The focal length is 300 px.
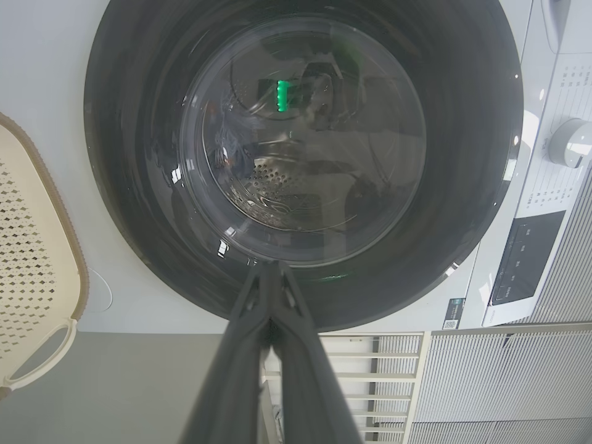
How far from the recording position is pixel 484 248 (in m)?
0.443

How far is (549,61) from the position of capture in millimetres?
352

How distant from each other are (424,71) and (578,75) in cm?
20.5

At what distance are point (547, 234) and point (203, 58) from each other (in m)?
0.531

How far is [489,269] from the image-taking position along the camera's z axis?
46.3 centimetres

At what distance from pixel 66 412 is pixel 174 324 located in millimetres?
291

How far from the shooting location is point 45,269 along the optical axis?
415 millimetres

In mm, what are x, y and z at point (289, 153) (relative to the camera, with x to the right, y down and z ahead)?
(-7, -88, 392)

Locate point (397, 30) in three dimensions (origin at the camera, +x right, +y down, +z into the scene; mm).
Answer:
(104, -196, 315)

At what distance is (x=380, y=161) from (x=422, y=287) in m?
0.176

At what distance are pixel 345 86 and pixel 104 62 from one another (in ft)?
0.866

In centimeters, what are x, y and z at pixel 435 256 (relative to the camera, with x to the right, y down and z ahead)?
(17.9, 4.5, 39.1)

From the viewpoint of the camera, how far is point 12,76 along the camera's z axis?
344 mm

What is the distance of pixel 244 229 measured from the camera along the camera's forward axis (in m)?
0.429

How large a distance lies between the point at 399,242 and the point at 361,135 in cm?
14.5

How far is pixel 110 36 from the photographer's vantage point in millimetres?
296

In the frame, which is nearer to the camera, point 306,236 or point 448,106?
point 448,106

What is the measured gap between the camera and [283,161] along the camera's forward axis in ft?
1.298

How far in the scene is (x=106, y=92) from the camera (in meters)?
0.318
